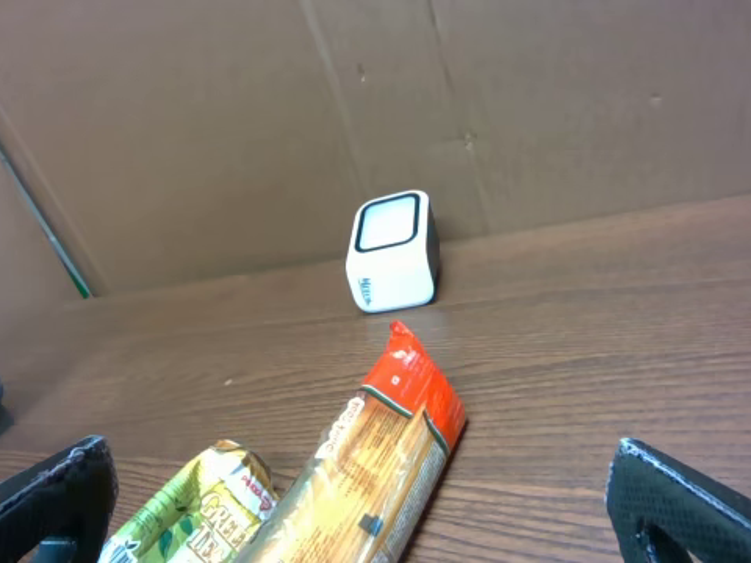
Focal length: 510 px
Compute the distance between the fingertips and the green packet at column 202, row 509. 264 mm
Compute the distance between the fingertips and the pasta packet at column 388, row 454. 217 mm
